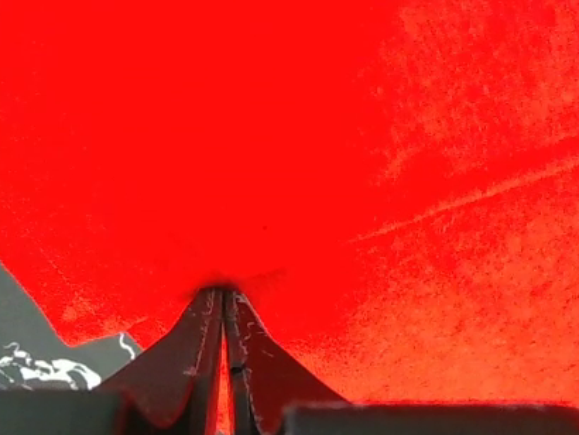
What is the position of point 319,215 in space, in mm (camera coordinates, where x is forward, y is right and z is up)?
(132, 7, 0)

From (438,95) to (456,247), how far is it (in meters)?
0.041

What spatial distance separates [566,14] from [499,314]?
0.078m

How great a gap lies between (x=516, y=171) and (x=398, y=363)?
6.8cm

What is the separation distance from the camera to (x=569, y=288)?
5.83 inches

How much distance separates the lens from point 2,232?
0.437 feet

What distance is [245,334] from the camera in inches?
4.18

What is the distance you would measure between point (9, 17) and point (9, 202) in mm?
46

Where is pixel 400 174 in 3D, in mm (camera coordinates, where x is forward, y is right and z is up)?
(126, 24, 10)

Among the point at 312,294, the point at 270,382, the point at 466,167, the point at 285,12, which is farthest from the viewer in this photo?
the point at 312,294

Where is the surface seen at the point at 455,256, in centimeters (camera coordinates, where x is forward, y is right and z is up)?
(14.0, 4.0, -1.0)

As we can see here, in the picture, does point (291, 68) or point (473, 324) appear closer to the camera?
point (291, 68)

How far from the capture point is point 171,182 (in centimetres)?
12.6

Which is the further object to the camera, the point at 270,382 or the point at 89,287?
the point at 89,287

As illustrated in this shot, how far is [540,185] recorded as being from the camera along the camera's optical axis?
12.9 cm

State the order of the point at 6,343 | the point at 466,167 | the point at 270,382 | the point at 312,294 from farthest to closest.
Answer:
1. the point at 6,343
2. the point at 312,294
3. the point at 466,167
4. the point at 270,382

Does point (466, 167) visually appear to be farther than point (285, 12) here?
Yes

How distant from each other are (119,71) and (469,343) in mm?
119

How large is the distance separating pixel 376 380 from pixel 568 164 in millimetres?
82

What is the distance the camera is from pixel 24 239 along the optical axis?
0.135m

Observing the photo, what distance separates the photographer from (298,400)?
0.078 metres

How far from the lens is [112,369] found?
176mm

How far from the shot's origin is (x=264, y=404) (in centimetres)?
7.2
